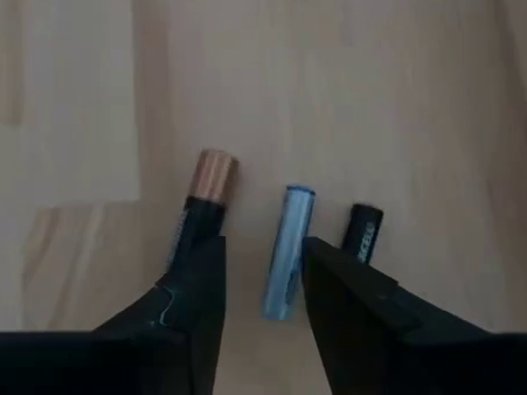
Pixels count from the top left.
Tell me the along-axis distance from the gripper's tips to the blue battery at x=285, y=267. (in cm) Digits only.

0.9

